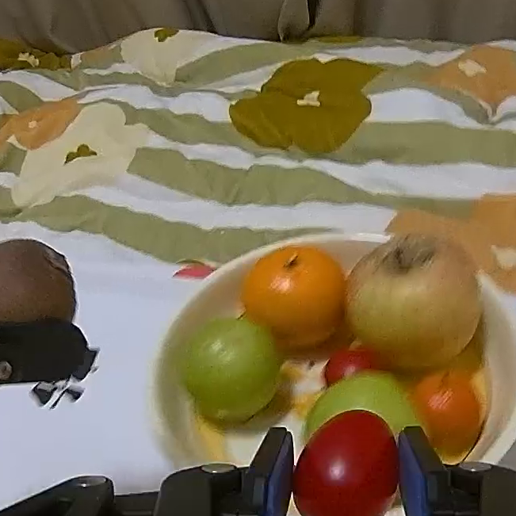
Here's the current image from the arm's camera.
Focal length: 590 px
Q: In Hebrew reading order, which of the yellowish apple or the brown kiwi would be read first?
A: the yellowish apple
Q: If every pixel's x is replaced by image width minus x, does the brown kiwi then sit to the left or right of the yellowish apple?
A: right
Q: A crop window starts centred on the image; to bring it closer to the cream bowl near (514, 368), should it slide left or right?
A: right
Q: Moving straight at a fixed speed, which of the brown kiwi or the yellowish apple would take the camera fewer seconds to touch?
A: the brown kiwi
